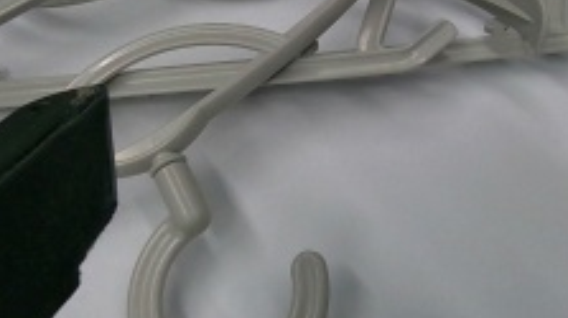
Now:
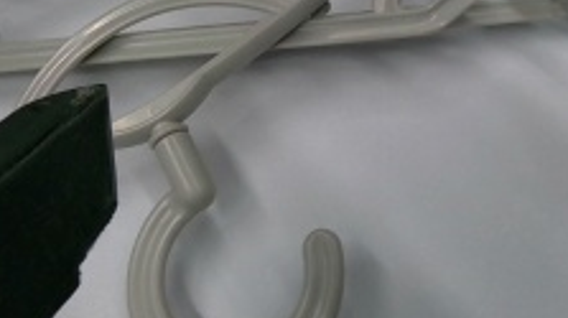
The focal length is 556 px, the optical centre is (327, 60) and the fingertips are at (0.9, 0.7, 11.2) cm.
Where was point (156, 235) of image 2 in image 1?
[155, 258]
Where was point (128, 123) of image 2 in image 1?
[130, 154]
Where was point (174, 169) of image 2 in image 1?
[172, 196]
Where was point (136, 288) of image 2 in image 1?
[136, 310]
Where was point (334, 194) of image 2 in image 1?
[323, 219]
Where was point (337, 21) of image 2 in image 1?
[325, 59]
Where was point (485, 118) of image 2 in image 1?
[463, 148]
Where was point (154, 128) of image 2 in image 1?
[154, 158]
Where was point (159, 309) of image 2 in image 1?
out of view
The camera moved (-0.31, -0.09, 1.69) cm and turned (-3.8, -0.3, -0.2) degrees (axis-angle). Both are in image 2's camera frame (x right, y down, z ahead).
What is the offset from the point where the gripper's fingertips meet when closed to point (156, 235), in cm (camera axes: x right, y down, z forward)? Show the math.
Same point in image 1: (155, 258)
Lens distortion: small
Without the rotation = (155, 258) rotated by (3.8, 0.3, 0.2) degrees = (161, 216)
Disparity in y = 216 - 235 = -19 px
Pixels from centre = 216 - 60 = 156 px
Depth = (focal length * move down - pixels from centre * move ahead) / disparity = (556 * (-0.09) - 156 * 1.69) / (-19) = (-50.04 - 263.64) / (-19) = -313.68 / (-19) = 16.5 cm
Right of the camera = (x - centre x) * depth / focal length = (156 - 327) * 16.5 / 556 = -5.1 cm
Down from the camera = (y - centre y) * depth / focal length = (235 - 60) * 16.5 / 556 = 5.2 cm
Offset = (right, down, depth) - fingertips = (-5.1, 5.2, 16.5) - (0.9, 0.7, 11.2) = (-6.0, 4.5, 5.3) cm
Between the fingers? no
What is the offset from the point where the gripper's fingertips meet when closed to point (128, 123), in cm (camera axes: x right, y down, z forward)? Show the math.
Same point in image 1: (130, 154)
Lens distortion: small
Without the rotation = (130, 154) rotated by (3.8, 0.3, 0.2) degrees = (135, 116)
Disparity in x = 135 - 128 = 7 px, too small to triangulate
Estimated depth ~ 18.3 cm
Right of the camera = (x - centre x) * depth / focal length = (128 - 327) * 18.3 / 556 = -6.5 cm
Down from the camera = (y - centre y) * depth / focal length = (123 - 60) * 18.3 / 556 = 2.1 cm
Offset = (right, down, depth) - fingertips = (-6.5, 2.1, 18.3) - (0.9, 0.7, 11.2) = (-7.4, 1.4, 7.1) cm
Between the fingers? no
